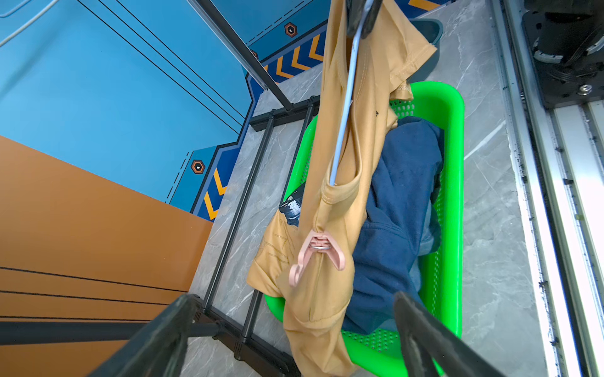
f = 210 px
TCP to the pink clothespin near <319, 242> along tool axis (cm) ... 7.0
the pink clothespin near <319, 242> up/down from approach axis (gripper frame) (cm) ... down 2.8
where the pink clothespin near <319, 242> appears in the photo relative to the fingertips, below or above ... above
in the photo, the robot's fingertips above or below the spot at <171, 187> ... below
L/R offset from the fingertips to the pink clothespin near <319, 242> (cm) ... right 1.9
